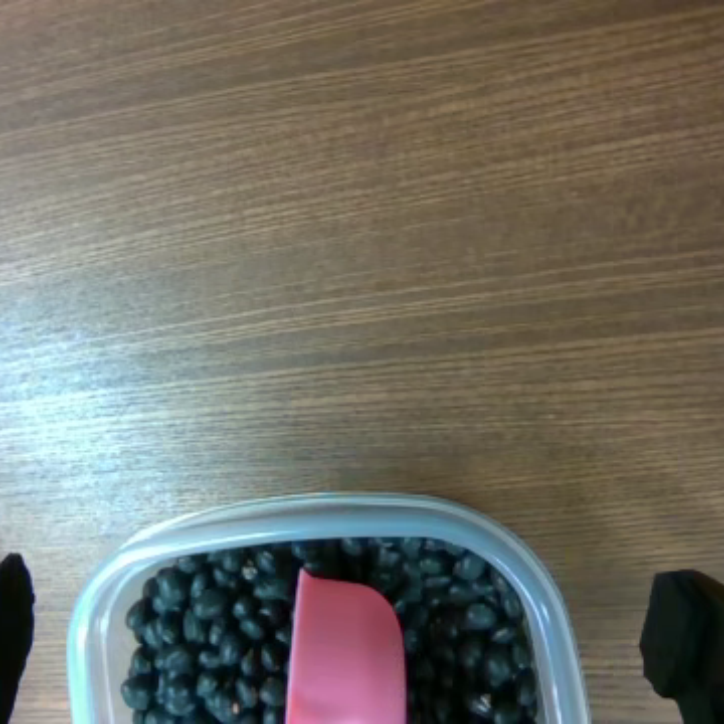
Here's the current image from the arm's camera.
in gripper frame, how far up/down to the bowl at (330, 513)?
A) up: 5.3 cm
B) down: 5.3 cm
B
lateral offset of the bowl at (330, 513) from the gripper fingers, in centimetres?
left: 0.6 cm
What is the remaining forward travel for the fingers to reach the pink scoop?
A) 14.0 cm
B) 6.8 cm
B
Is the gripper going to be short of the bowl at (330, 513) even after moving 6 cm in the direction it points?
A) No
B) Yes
B
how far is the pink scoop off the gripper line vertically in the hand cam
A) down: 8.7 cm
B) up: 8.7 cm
A
